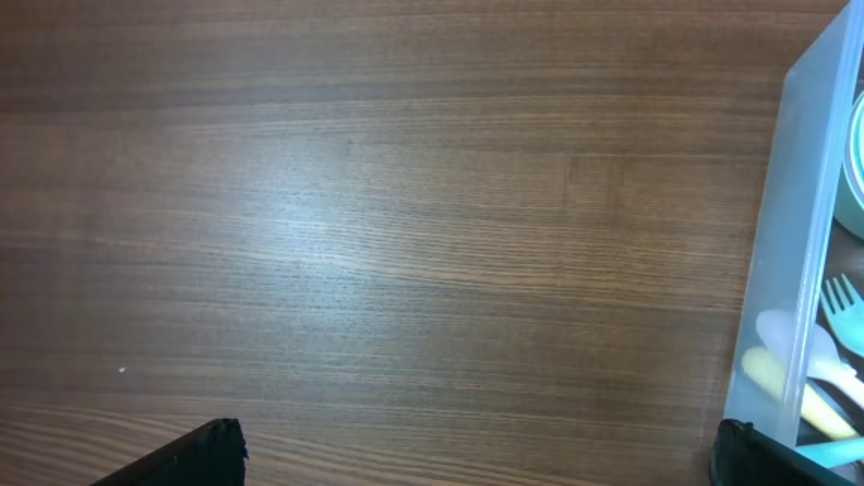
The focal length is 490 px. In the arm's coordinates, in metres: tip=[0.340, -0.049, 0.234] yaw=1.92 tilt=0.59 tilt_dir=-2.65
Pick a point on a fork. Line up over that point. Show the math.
Fork: at (851, 320)
Where the gripper would land: (514, 365)
Error right in the picture ≈ 0.220 m
Error up in the picture ≈ 0.032 m
Picture right, in the arm's axes = (cos(yaw), sin(yaw)) = (cos(1.92), sin(1.92)) = (-0.342, 0.940)
Picture up, in the arm's axes = (-sin(yaw), cos(yaw)) = (-0.940, -0.342)
Move = error right × picture right + error up × picture up = 0.220 × (-0.342, 0.940) + 0.032 × (-0.940, -0.342) = (-0.105, 0.196) m
Target = tip + move = (0.340, -0.049) + (-0.105, 0.196) = (0.235, 0.147) m
Length of the move = √((-0.105)² + 0.196²) = 0.222 m
Lined up before moving (within 0.02 m)? 0.222 ≥ 0.02, so no
